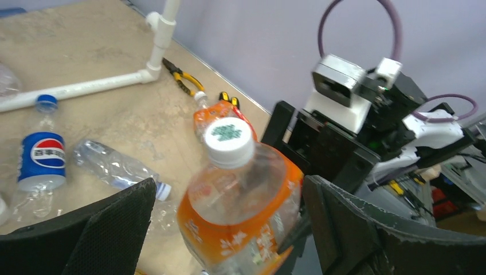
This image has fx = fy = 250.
**Question:** how far left-right is the white cap at x=228, y=136 relative to the hand
Report lengths in centimeters. Tell me briefly.
**Answer:** It's 0.3 cm to the left.

**Question:** What lateral offset do the fingertips have to make up to be aligned with the bottle at x=240, y=204, in centimeters? Tell me briefly.
**Answer:** 0.4 cm to the right to line up with the bottle at x=240, y=204.

